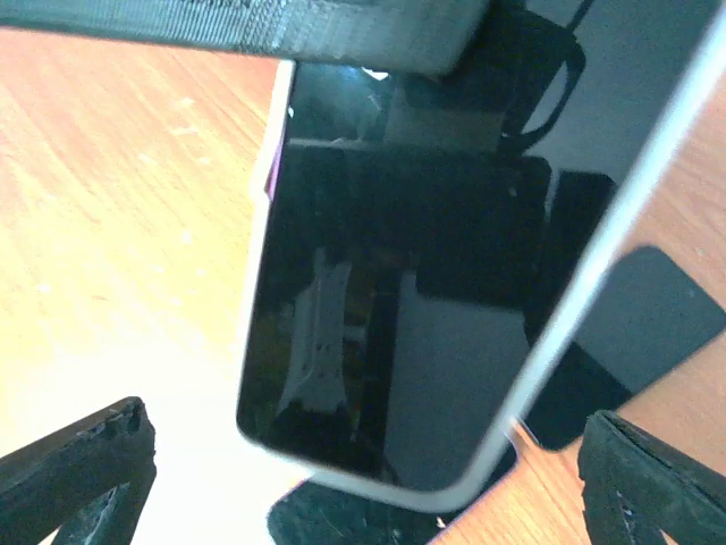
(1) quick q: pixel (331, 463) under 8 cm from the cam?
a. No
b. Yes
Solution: a. No
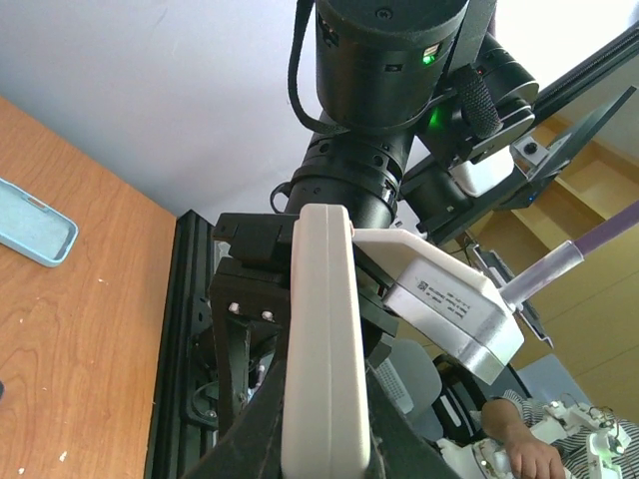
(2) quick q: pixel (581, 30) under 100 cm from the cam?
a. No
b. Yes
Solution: b. Yes
